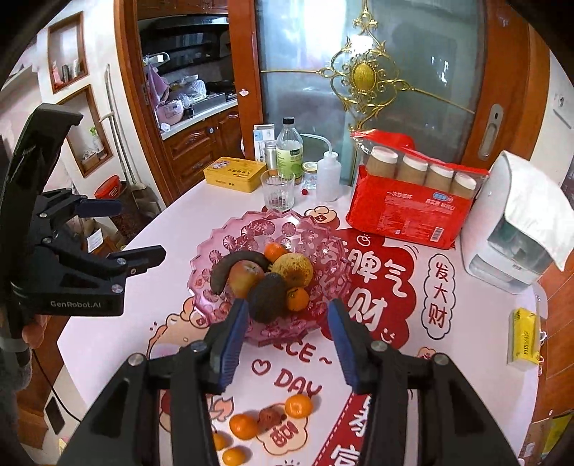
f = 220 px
From where the picture was taken, the small reddish fruit is about 0.238 metres away.
A grasp on the avocado requires a jaw opening of about 0.060 metres.
In the depth comparison of the avocado and the yellow tin, the closer one is the avocado.
Along the camera's viewing axis, the yellow pear is 0.361 metres out.
